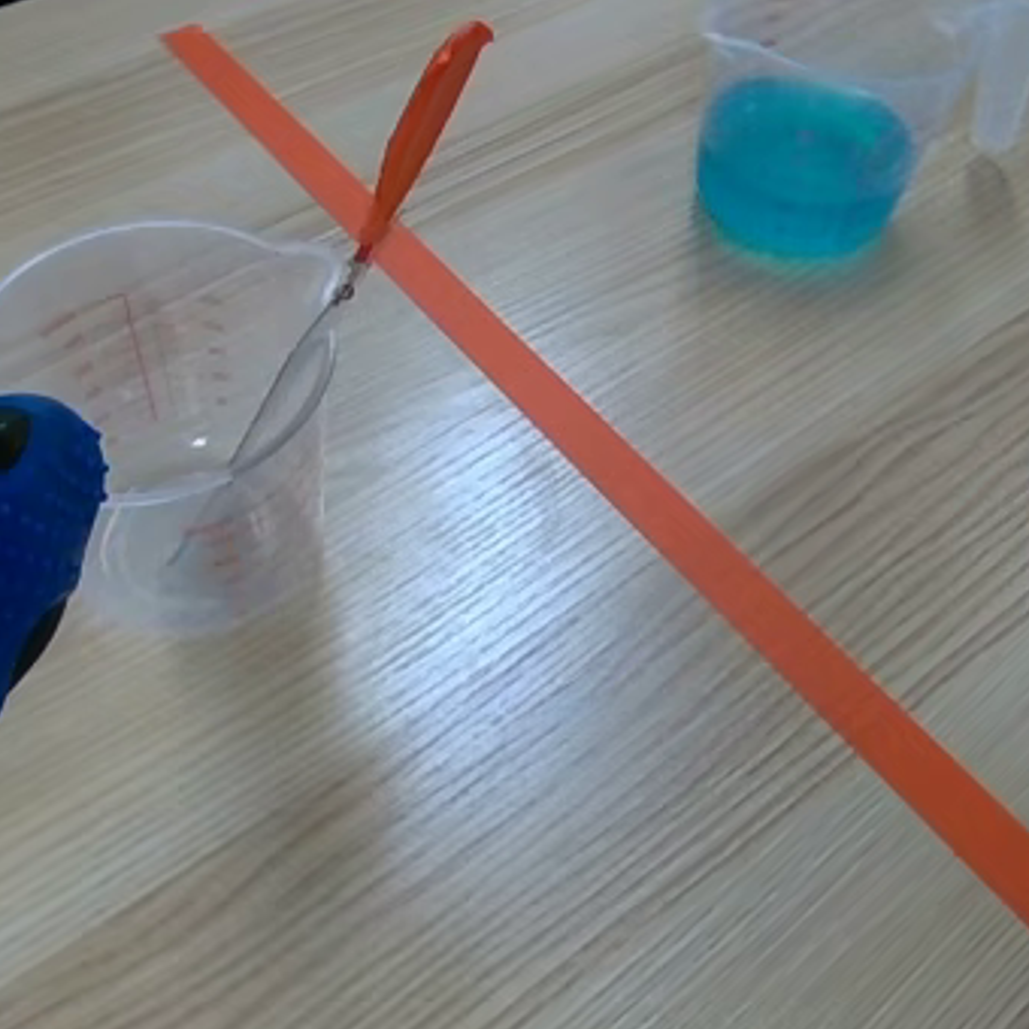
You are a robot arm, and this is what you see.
### open gripper how much for the blue liquid? Tell me briefly.
About 72mm.

